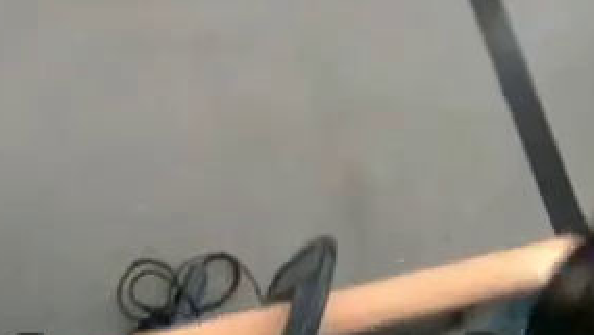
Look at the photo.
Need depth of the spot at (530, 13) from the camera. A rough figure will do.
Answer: approx. 5 feet
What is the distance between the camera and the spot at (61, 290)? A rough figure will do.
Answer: approx. 4 feet
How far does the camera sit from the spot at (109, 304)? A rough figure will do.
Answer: approx. 4 feet
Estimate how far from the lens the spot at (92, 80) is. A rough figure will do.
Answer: approx. 4 feet
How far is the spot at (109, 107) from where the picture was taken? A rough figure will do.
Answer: approx. 4 feet
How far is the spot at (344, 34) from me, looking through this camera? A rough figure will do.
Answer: approx. 5 feet
